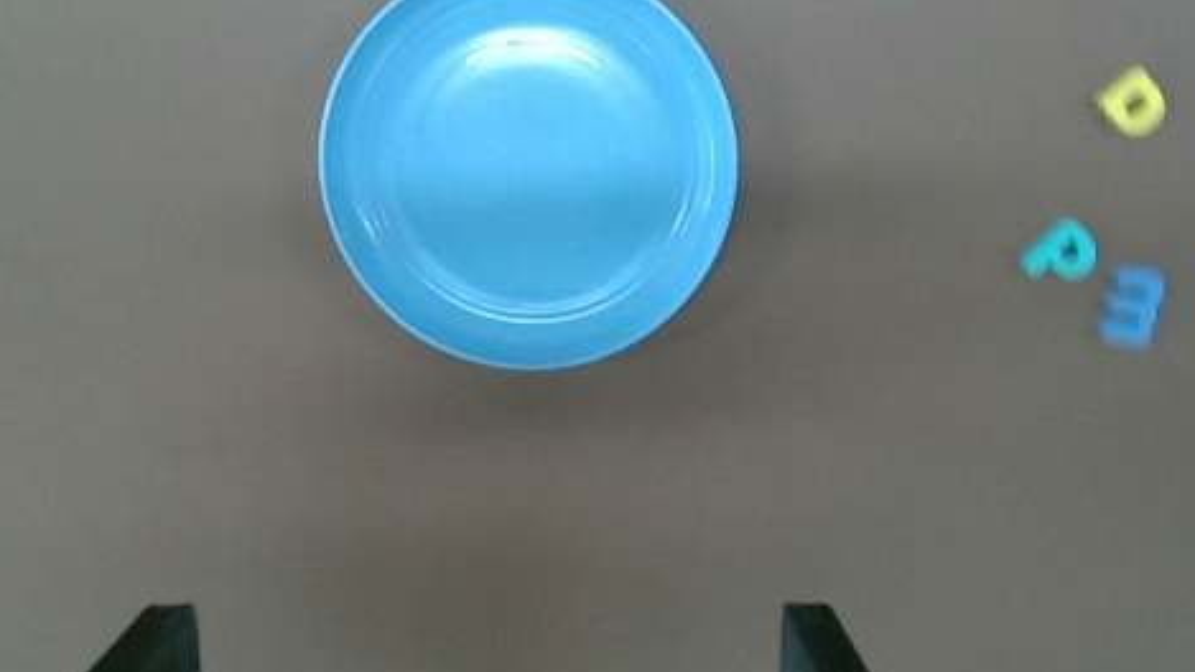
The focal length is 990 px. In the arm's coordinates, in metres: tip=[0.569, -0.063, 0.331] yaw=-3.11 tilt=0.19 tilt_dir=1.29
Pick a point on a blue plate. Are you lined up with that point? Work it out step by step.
Blue plate: pixel (528, 126)
Spot straight below the gripper: (572, 202)
Error right in the picture ≈ -0.021 m
Error up in the picture ≈ 0.038 m
Picture right, in the arm's axes = (cos(yaw), sin(yaw)) = (cos(-3.11), sin(-3.11)) = (-1.000, -0.032)
Picture up, in the arm's axes = (-sin(yaw), cos(yaw)) = (0.032, -1.000)
Move = error right × picture right + error up × picture up = -0.021 × (-1.000, -0.032) + 0.038 × (0.032, -1.000) = (0.022, -0.037) m
New position = tip + move = (0.569, -0.063) + (0.022, -0.037) = (0.591, -0.100) m
Distance to move = √(0.022² + (-0.037)²) = 0.043 m
Lined up (within 0.02 m)? 0.043 ≥ 0.02, so no
